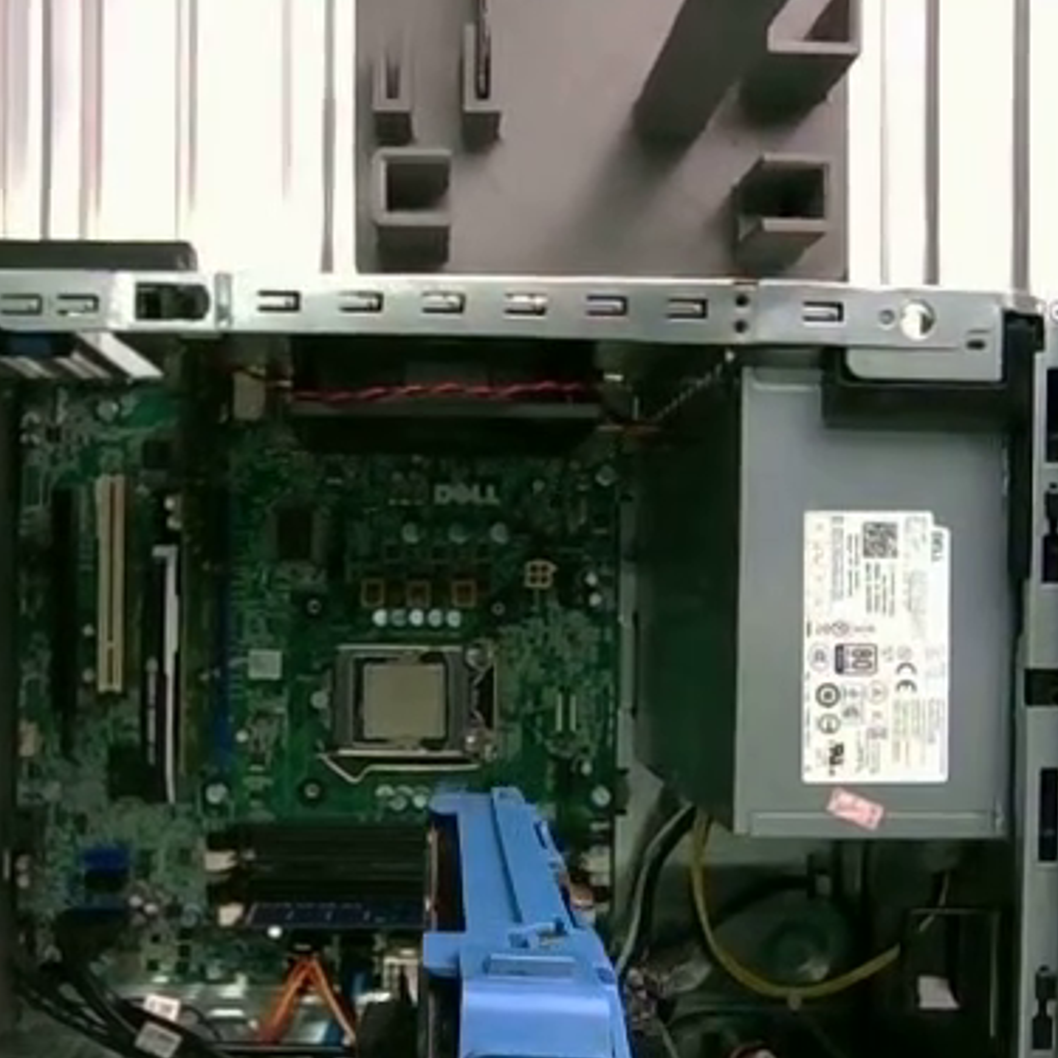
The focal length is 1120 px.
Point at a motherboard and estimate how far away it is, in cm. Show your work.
Pixel: (286, 636)
Endpoints: (21, 672), (622, 683)
Size in pixels = √((622 - 21)² + (683 - 672)²) = 601 px
Actual size ≈ 24.3 cm
Depth = focal length × actual size / size in pixels = 1120 × 24.3 / 601 = 45.3 cm
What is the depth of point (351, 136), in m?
0.47
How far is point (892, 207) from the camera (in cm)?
47.4
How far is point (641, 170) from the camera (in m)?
0.46
